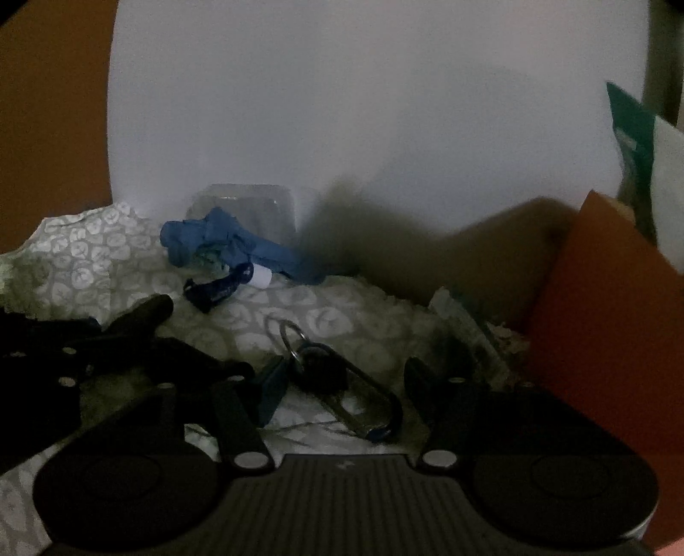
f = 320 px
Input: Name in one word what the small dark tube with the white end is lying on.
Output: Cloth
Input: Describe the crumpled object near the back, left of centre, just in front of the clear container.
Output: It is a crumpled piece of soft blue material, like a cloth or glove.
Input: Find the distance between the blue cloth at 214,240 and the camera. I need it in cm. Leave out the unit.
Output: 15.3
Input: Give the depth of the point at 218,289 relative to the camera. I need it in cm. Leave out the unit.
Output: 14.1
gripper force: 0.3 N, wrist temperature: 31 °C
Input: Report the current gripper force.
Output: The gripper force is 0.3 N.
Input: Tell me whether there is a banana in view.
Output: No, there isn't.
